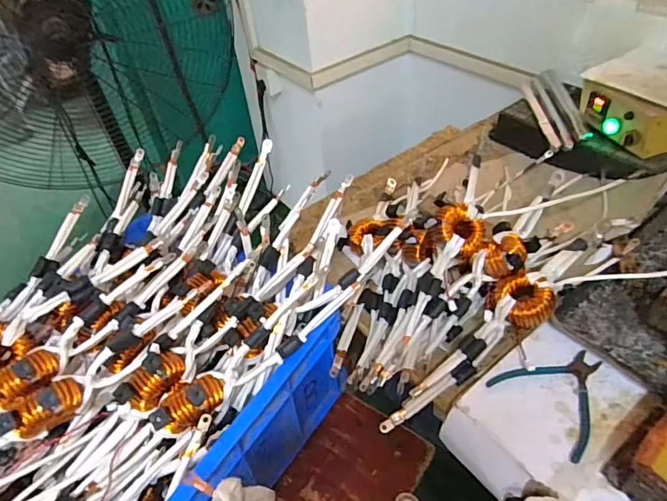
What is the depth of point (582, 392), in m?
0.577
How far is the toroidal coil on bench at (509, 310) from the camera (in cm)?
63.3
